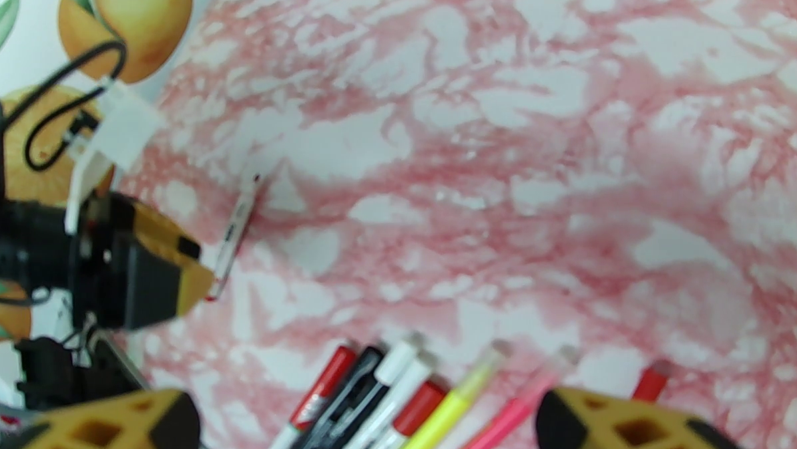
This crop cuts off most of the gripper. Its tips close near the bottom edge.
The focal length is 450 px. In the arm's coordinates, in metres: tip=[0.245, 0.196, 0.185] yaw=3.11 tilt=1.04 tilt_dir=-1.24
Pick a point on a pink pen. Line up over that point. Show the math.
Pink pen: at (508, 416)
Spot straight below the gripper: (535, 404)
Gap right in the picture ~ -0.014 m
Gap up in the picture ~ -0.005 m
Picture right, in the arm's axes = (cos(yaw), sin(yaw)) = (cos(3.11), sin(3.11)) = (-1.000, 0.032)
Picture up, in the arm's axes = (-sin(yaw), cos(yaw)) = (-0.032, -1.000)
Move = gap right * picture right + gap up * picture up = -0.014 * (-1.000, 0.032) + (-0.005) * (-0.032, -1.000) = (0.014, 0.005) m
Goal = tip + move = (0.245, 0.196) + (0.014, 0.005) = (0.259, 0.201) m
Length of the move = sqrt(0.014**2 + 0.005**2) = 0.015 m
Already lined up (within 0.02 m)? 0.015 < 0.02, so yes
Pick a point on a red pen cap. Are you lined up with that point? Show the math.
Red pen cap: at (422, 405)
Spot straight below the gripper: (535, 404)
Gap right in the picture ~ -0.069 m
Gap up in the picture ~ 0.006 m
Picture right, in the arm's axes = (cos(yaw), sin(yaw)) = (cos(3.11), sin(3.11)) = (-1.000, 0.032)
Picture up, in the arm's axes = (-sin(yaw), cos(yaw)) = (-0.032, -1.000)
Move = gap right * picture right + gap up * picture up = -0.069 * (-1.000, 0.032) + 0.006 * (-0.032, -1.000) = (0.069, -0.008) m
Goal = tip + move = (0.245, 0.196) + (0.069, -0.008) = (0.314, 0.188) m
Length of the move = sqrt(0.069**2 + (-0.008)**2) = 0.069 m
Lined up (within 0.02 m)? 0.069 >= 0.02, so no
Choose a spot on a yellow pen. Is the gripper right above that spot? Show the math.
Yellow pen: at (464, 395)
Spot straight below the gripper: (535, 404)
Gap right in the picture ~ -0.041 m
Gap up in the picture ~ 0.011 m
Picture right, in the arm's axes = (cos(yaw), sin(yaw)) = (cos(3.11), sin(3.11)) = (-1.000, 0.032)
Picture up, in the arm's axes = (-sin(yaw), cos(yaw)) = (-0.032, -1.000)
Move = gap right * picture right + gap up * picture up = -0.041 * (-1.000, 0.032) + 0.011 * (-0.032, -1.000) = (0.041, -0.012) m
Goal = tip + move = (0.245, 0.196) + (0.041, -0.012) = (0.286, 0.184) m
Length of the move = sqrt(0.041**2 + (-0.012)**2) = 0.043 m
Lined up (within 0.02 m)? 0.043 >= 0.02, so no
